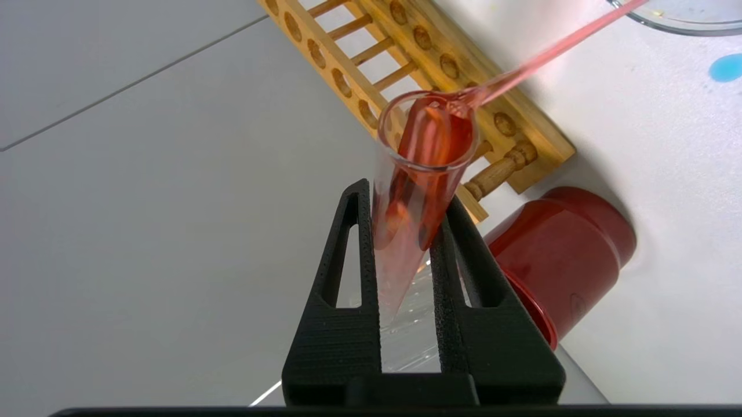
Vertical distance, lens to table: 19 cm
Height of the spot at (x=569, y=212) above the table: 3 cm
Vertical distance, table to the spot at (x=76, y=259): 36 cm
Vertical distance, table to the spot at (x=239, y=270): 23 cm
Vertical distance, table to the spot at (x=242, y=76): 9 cm
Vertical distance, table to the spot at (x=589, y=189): 0 cm
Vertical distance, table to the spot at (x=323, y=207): 11 cm
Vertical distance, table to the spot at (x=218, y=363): 30 cm
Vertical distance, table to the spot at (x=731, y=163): 0 cm
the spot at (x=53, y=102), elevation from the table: 29 cm
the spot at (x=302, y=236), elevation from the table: 15 cm
